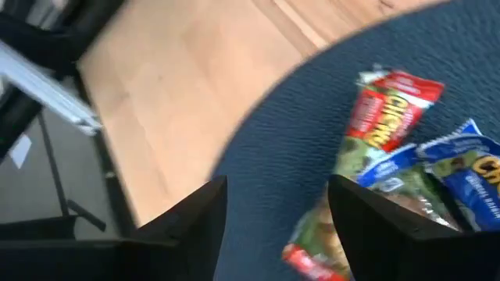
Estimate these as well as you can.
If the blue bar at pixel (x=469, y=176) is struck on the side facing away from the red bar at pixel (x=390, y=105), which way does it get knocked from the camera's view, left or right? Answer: Left
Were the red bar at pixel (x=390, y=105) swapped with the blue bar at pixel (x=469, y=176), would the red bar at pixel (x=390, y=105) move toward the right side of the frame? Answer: Yes
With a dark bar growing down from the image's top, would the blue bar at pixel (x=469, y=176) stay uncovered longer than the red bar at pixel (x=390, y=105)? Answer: Yes
